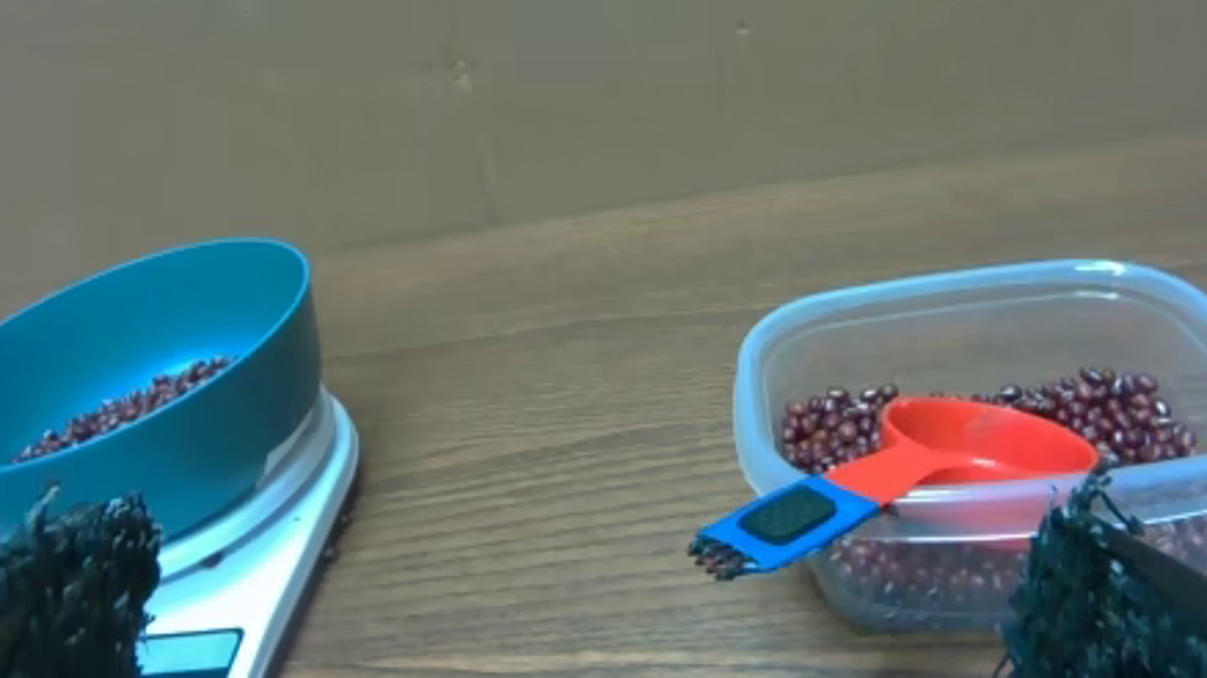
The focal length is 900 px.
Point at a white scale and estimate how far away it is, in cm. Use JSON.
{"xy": [238, 569], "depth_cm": 34.7}
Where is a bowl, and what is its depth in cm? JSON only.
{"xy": [208, 299], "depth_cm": 44.7}
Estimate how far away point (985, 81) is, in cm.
57.4
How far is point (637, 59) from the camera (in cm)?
59.5
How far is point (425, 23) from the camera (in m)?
0.602
